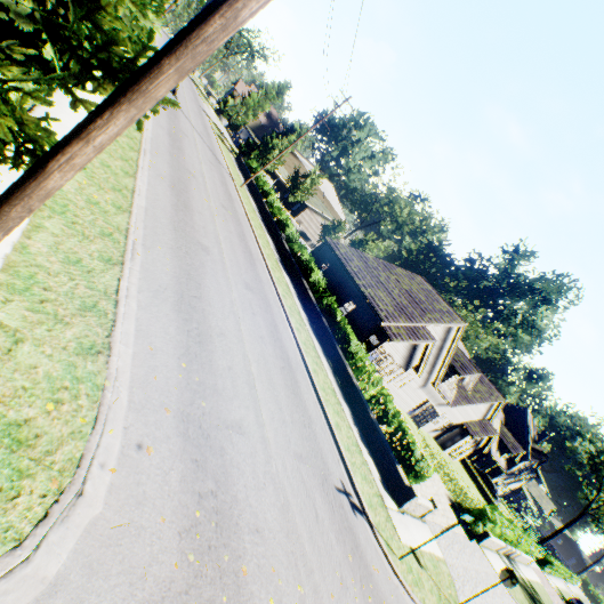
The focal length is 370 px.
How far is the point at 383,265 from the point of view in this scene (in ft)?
94.5

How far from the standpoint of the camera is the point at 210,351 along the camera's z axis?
9.55 metres

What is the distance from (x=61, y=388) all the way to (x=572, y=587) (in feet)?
334

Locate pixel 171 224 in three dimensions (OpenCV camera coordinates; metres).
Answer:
(-4.54, -2.75, 12.75)

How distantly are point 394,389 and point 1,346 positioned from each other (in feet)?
88.2

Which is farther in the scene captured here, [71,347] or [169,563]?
[71,347]

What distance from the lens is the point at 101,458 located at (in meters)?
5.16

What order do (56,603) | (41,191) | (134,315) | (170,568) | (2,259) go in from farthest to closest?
1. (134,315)
2. (2,259)
3. (170,568)
4. (56,603)
5. (41,191)

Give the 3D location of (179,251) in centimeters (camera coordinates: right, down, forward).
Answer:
(-394, -166, 1185)

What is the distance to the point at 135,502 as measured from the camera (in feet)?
17.0

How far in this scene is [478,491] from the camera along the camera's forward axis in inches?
1610

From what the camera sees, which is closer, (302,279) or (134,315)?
(134,315)

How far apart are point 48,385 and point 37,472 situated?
1167mm

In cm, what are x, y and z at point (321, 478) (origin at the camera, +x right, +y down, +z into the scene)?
(55, 487, 1043)

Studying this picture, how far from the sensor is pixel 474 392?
34547mm

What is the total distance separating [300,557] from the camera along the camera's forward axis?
7502mm

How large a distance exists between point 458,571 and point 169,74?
19824 mm

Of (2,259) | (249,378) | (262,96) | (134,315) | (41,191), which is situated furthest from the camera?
(262,96)

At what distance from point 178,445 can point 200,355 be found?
107 inches

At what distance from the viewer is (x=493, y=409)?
36.5 meters

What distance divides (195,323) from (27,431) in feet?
17.7

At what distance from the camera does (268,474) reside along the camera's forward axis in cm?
835

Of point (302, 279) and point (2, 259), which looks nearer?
point (2, 259)
